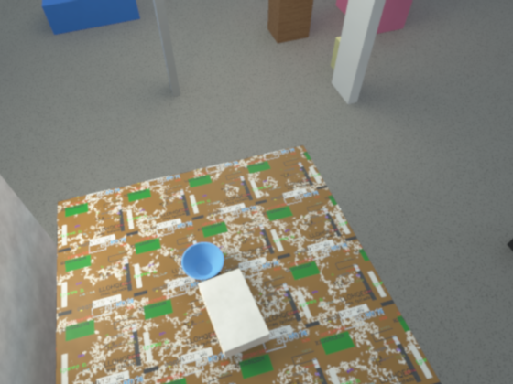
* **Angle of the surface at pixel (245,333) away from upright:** 90°
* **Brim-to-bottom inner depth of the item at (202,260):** 46 mm
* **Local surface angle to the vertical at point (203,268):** 90°
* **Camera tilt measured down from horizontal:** 50°
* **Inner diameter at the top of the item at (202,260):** 106 mm
